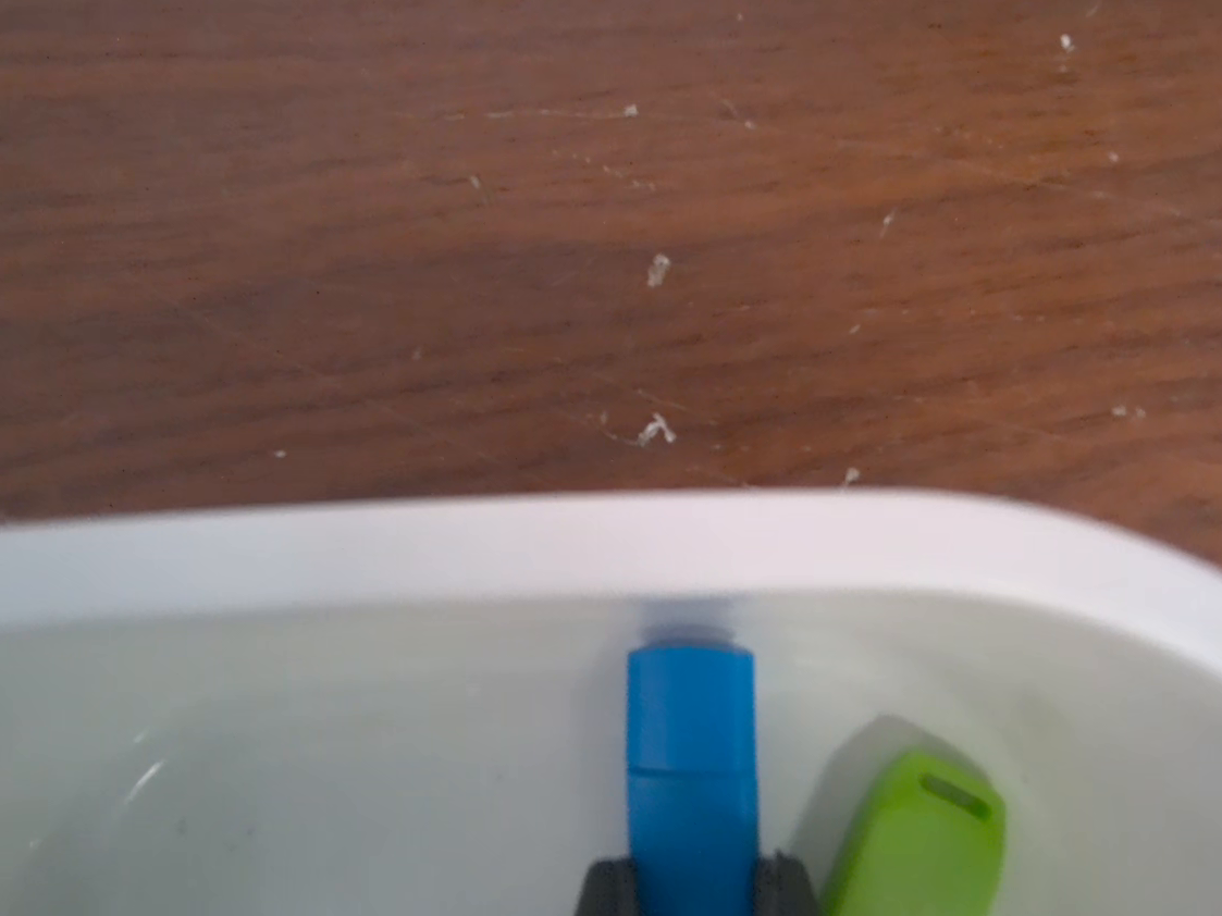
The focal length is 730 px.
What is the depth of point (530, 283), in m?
0.111
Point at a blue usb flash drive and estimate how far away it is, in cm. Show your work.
Location: (691, 683)
Edges: (631, 850), (756, 850)
Size in pixels = 756 - 631 = 125 px
True size: about 1.5 cm
Depth = focal length * true size / size in pixels = 730 * 1.5 / 125 = 8.8 cm
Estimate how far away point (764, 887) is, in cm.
8.5
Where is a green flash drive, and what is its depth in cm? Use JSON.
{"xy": [916, 874], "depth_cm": 9.9}
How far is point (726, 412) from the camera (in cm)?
11.1
